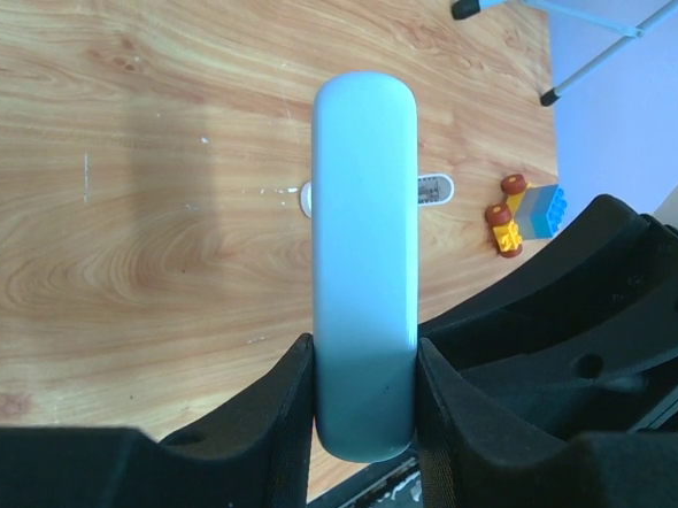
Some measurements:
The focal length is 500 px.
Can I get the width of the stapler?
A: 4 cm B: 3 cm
B
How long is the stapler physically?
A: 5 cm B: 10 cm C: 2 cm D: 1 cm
B
